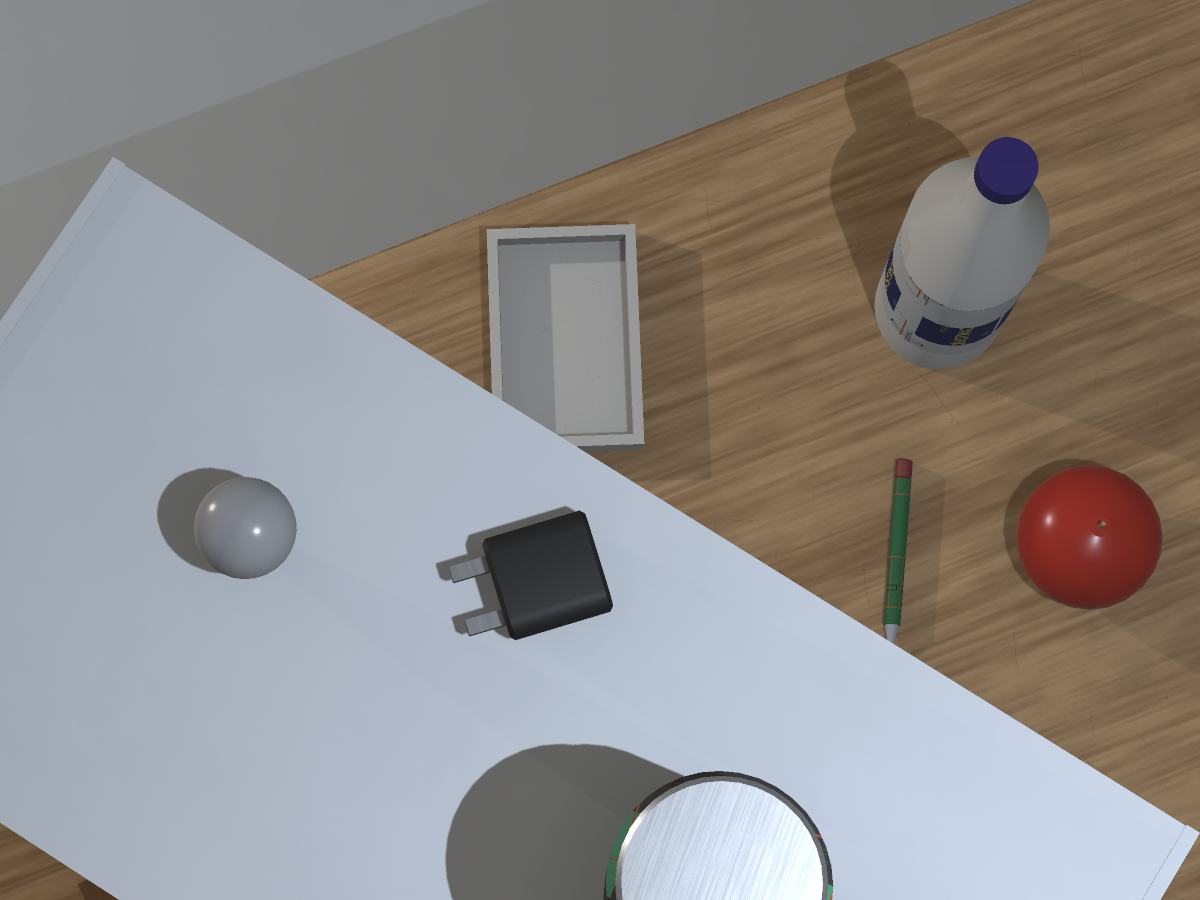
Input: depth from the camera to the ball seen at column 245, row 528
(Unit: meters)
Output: About 1.18 m
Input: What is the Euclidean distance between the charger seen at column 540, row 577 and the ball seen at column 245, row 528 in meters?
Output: About 0.12 m
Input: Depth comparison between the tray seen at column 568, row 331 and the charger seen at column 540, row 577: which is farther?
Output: The tray
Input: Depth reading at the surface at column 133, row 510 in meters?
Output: About 1.22 m
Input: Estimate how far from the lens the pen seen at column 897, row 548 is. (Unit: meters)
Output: About 1.78 m
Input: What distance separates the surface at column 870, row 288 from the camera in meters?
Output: About 1.82 m
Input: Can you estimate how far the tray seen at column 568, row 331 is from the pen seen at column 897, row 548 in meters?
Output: About 0.23 m
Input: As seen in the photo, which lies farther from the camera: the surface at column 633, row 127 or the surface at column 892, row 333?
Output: The surface at column 633, row 127
